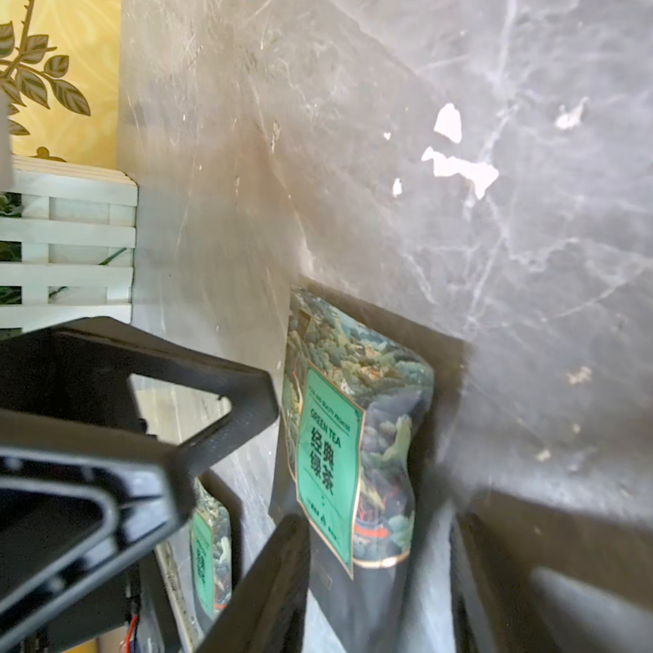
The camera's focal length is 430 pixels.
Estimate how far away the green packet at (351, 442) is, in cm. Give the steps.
True size ≈ 8.8 cm
Opposite edges: (332, 626), (364, 325)
Size in pixels = √((364 - 332)² + (626 - 325)²) = 303 px
Depth = focal length × true size / size in pixels = 430 × 8.8 / 303 = 12.5 cm
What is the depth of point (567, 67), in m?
0.082
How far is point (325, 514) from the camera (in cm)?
13.1
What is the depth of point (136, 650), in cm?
34.4
